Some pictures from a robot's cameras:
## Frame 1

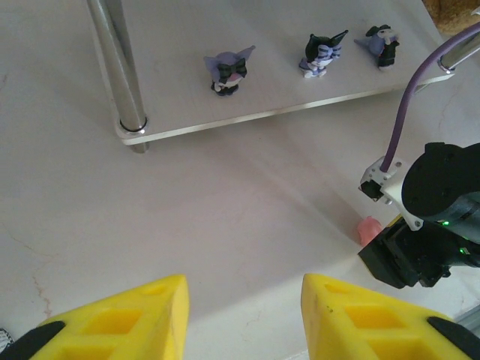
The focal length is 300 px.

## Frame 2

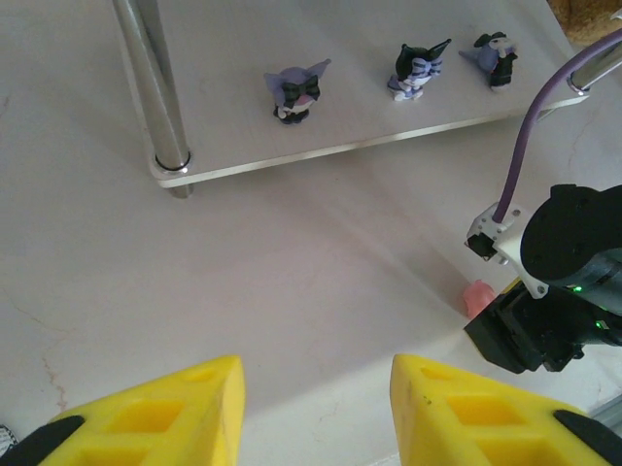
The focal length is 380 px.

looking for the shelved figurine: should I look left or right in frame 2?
right
